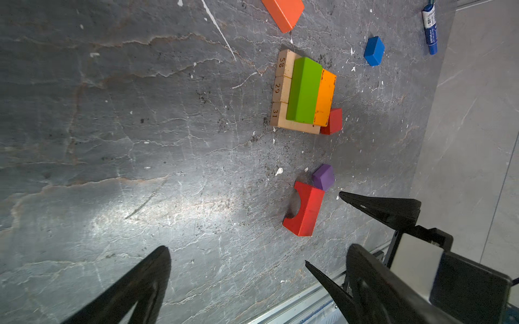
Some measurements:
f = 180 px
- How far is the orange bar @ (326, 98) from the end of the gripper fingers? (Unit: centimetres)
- approximately 18.0 cm
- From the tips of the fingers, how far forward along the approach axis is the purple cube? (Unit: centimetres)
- approximately 15.8 cm
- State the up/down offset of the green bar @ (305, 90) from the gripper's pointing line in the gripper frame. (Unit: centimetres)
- up 5.8 cm
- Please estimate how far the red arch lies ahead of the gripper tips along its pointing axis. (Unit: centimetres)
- approximately 11.2 cm
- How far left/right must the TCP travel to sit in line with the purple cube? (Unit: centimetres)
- right 9.5 cm
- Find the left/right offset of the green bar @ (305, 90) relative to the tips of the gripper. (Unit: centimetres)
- right 5.0 cm
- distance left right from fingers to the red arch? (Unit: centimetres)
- right 5.9 cm
